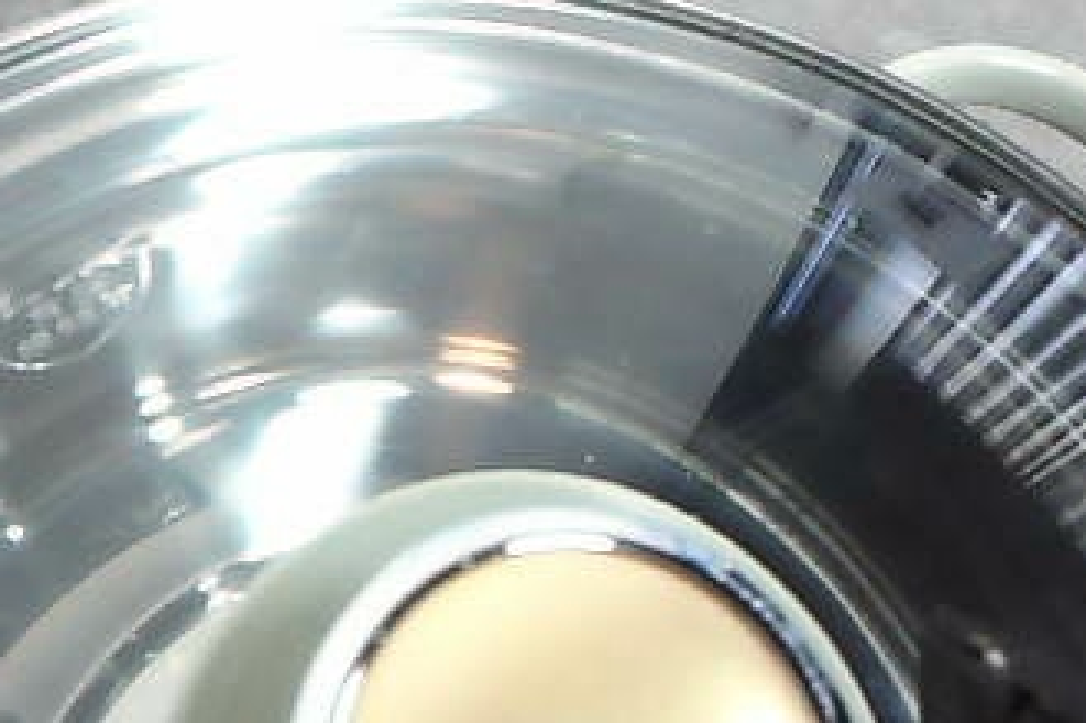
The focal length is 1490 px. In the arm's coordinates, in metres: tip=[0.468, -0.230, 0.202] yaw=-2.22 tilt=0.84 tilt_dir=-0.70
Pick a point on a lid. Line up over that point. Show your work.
Lid: pixel (18, 381)
Where the gripper would land: (419, 671)
Gap right in the picture ~ -0.054 m
Gap up in the picture ~ 0.062 m
Picture right, in the arm's axes = (cos(yaw), sin(yaw)) = (cos(-2.22), sin(-2.22)) = (-0.605, -0.797)
Picture up, in the arm's axes = (-sin(yaw), cos(yaw)) = (0.797, -0.605)
Move = gap right * picture right + gap up * picture up = -0.054 * (-0.605, -0.797) + 0.062 * (0.797, -0.605) = (0.082, 0.006) m
New position = tip + move = (0.468, -0.230) + (0.082, 0.006) = (0.550, -0.224) m
Length of the move = sqrt(0.082**2 + 0.006**2) = 0.082 m
Lined up before the move (within 0.02 m)? 0.082 >= 0.02, so no
